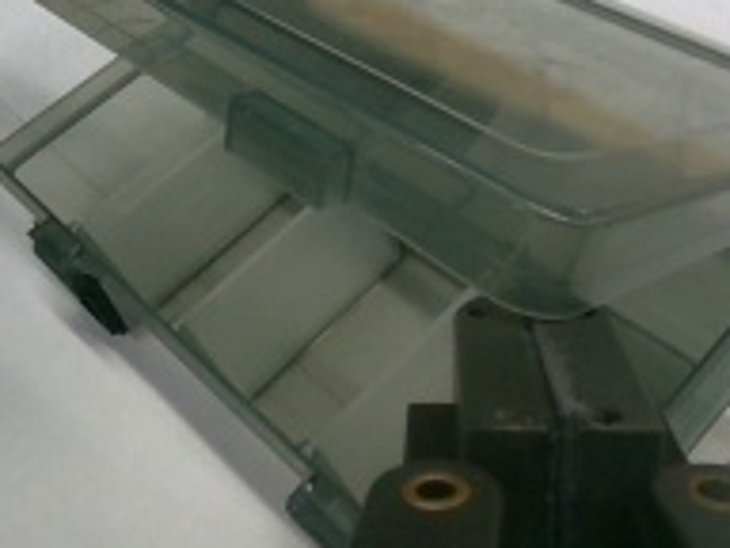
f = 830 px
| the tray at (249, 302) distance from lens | 20.3 centimetres |
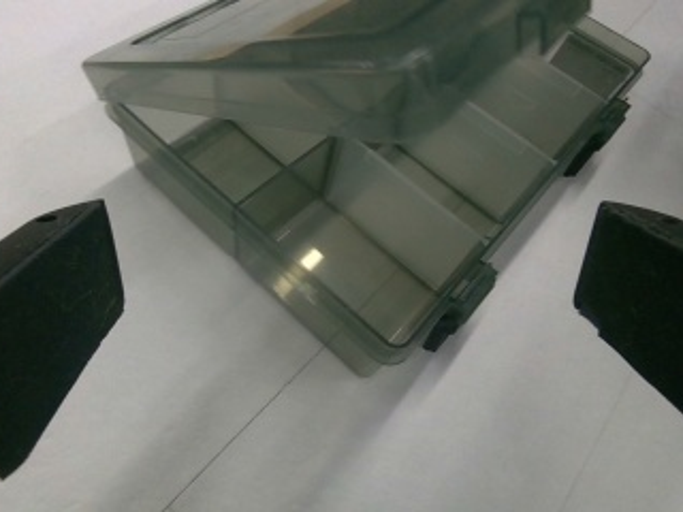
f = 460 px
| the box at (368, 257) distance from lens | 18.5 centimetres |
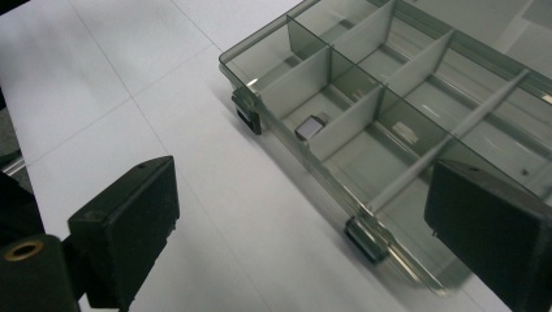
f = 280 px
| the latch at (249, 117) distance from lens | 19.7 centimetres |
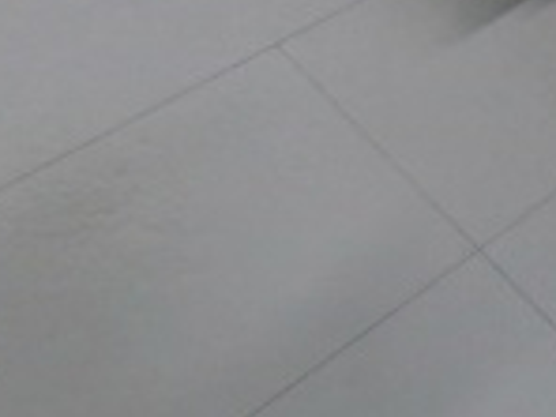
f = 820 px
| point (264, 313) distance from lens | 21.0 centimetres |
